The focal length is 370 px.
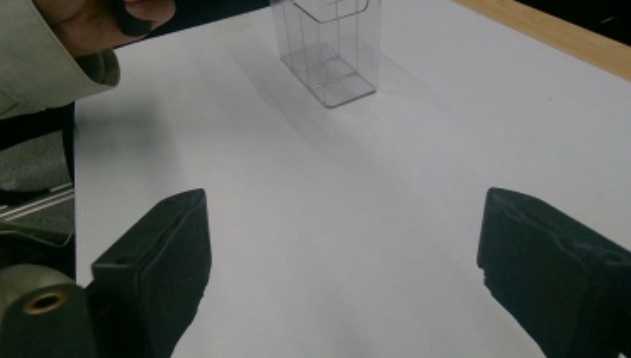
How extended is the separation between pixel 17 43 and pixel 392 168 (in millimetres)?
314

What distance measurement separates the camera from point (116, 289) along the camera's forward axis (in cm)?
6.2

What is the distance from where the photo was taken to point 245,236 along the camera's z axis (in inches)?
10.50

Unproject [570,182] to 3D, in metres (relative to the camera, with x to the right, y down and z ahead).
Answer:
(0.192, 0.003, 0.277)

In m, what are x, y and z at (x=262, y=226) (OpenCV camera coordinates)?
(-0.039, 0.035, 0.271)

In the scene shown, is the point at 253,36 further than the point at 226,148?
Yes

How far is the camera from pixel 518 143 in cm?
31.0

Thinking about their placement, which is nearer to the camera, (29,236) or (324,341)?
(324,341)

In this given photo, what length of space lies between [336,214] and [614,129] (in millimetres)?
248

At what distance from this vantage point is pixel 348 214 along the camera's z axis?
27.3 cm

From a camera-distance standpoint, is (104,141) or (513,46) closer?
(104,141)

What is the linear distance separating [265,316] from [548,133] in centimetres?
27.6

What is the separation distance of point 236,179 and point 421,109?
0.603 ft

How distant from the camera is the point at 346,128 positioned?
1.121ft

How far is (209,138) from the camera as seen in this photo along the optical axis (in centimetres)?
34.7

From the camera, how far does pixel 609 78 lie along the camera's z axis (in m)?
0.359

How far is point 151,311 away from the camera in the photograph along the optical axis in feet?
0.212

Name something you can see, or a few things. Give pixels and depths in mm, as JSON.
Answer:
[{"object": "sleeve", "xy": [11, 51], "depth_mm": 291}, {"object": "holder", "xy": [326, 41], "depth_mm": 320}]
